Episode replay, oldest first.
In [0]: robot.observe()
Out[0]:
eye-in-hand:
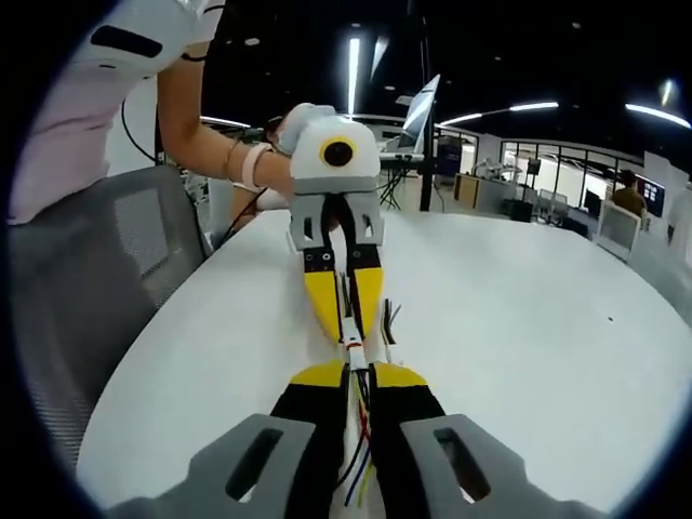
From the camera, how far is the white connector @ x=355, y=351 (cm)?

13.0 centimeters

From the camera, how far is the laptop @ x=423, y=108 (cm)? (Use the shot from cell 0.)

50.5 centimeters

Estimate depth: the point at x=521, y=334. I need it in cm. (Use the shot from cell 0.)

17.5 centimeters

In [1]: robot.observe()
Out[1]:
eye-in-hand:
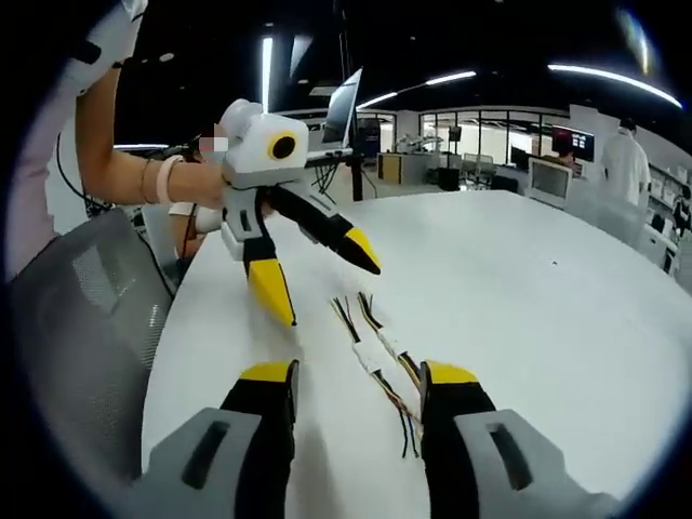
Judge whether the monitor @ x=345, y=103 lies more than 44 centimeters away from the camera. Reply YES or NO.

YES

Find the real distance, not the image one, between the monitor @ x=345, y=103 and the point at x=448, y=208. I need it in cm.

43.0 centimeters

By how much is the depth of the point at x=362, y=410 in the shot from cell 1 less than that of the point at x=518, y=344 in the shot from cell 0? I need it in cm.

2.5 centimeters

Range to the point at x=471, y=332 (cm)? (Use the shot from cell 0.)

18.5 centimeters

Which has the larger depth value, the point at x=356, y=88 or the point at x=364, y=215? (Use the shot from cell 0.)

the point at x=356, y=88

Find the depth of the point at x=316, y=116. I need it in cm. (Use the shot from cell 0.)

16.6 centimeters

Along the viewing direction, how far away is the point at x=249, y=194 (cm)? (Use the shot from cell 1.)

18.0 centimeters

